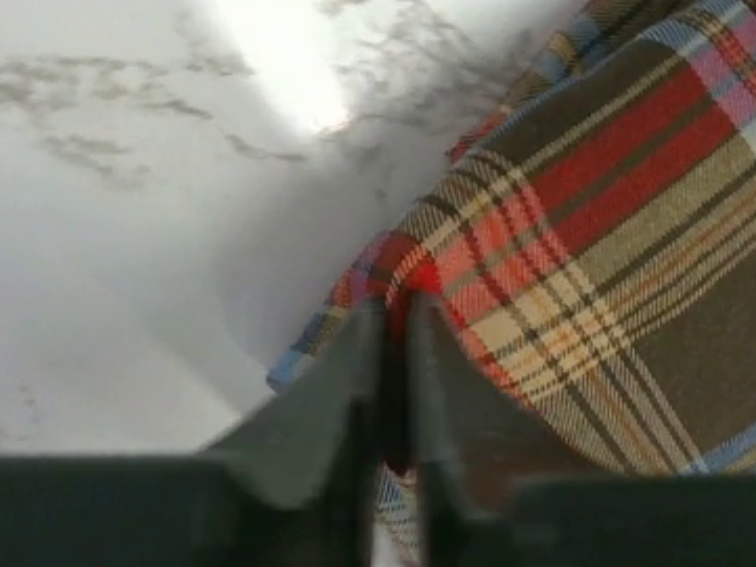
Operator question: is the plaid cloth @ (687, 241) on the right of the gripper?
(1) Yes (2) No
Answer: (1) Yes
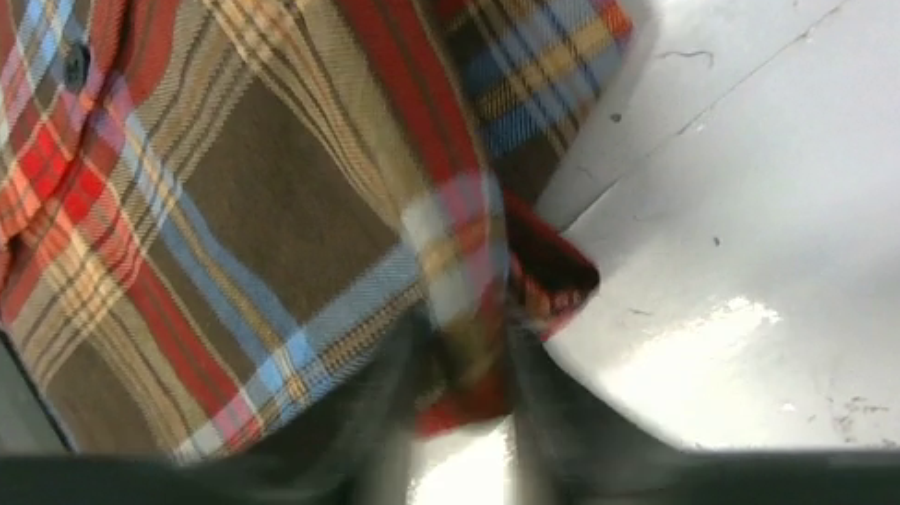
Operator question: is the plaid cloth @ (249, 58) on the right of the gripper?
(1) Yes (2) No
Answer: (2) No
